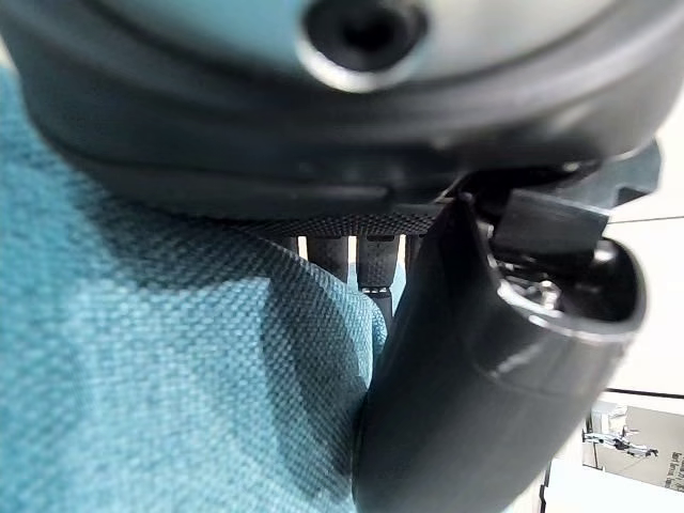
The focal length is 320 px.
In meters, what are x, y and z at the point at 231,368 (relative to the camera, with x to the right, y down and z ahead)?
(-0.026, 0.021, 0.067)

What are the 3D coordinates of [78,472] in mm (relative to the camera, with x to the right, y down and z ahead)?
(-43, 32, 49)

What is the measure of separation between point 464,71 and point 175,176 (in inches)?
1.95

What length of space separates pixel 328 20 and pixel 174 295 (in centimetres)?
5.4

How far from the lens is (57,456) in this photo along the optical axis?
0.156ft

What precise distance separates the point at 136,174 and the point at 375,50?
0.04 m

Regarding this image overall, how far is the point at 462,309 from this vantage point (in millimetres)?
65

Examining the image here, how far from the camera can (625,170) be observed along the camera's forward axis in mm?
66

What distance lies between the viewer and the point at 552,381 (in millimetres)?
65

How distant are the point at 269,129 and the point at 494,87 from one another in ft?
0.11

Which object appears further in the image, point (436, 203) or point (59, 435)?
point (436, 203)

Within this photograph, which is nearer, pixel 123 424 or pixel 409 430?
pixel 123 424

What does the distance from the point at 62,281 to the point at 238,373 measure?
34 mm

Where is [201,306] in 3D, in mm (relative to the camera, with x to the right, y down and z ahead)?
(-32, 8, 66)

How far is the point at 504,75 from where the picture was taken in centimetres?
4.6

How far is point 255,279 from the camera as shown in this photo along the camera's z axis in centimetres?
7.4

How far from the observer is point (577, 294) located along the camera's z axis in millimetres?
67

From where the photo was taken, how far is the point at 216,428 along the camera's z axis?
0.204ft

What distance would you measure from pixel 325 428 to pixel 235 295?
3.9cm

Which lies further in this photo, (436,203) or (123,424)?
(436,203)

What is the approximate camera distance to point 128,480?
0.05m
